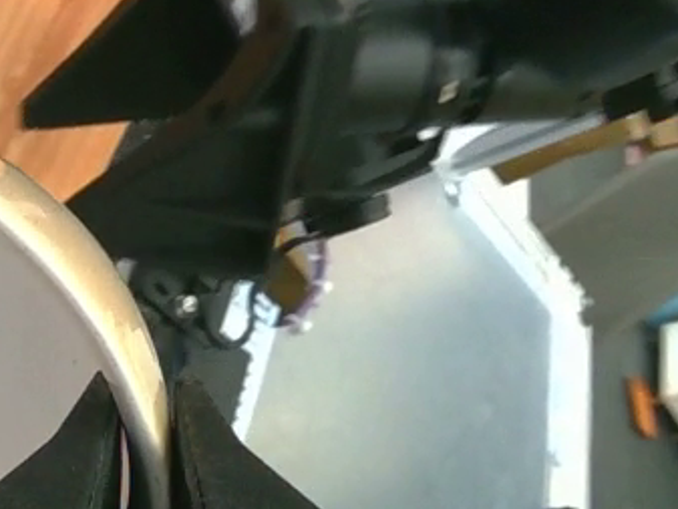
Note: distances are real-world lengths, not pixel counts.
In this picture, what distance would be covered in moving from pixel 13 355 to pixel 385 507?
525 millimetres

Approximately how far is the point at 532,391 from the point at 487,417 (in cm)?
10.8

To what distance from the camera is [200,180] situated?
0.273 metres

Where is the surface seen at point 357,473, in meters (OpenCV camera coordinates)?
(0.010, 0.153, 0.620)

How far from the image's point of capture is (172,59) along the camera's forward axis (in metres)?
0.336

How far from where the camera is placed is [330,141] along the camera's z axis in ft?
0.919

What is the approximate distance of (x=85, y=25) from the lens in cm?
52.7

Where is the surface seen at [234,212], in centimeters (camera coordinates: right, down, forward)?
(-3.5, -1.4, 28.3)

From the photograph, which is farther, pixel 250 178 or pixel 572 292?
pixel 572 292

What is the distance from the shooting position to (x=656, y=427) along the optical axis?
12.246ft

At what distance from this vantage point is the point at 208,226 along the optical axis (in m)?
0.287

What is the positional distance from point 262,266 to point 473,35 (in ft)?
0.341

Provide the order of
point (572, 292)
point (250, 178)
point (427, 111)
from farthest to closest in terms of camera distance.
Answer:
1. point (572, 292)
2. point (427, 111)
3. point (250, 178)

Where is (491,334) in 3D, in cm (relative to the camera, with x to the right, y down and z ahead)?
(13.6, 7.6, 86.0)

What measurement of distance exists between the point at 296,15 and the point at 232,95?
3.1cm

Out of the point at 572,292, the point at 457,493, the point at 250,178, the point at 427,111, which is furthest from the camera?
the point at 572,292

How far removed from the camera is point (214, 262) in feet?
0.976

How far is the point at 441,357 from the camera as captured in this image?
2.514 ft

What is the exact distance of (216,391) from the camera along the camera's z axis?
0.525 meters

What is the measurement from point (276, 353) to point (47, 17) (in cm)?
26.1

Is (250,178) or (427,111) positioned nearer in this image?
(250,178)

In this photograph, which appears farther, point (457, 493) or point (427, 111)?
point (457, 493)

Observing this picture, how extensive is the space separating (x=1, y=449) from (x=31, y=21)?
39.5cm
